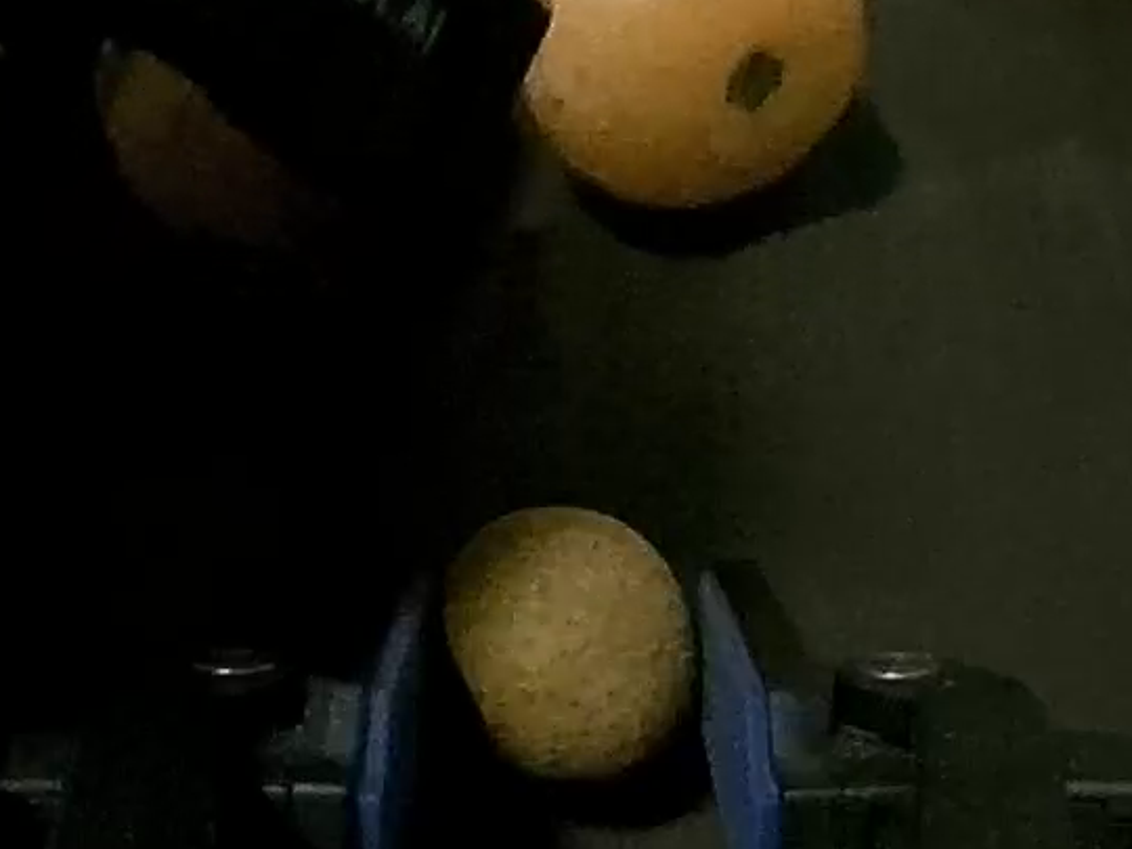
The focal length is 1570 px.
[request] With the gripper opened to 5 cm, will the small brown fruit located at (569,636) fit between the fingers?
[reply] yes
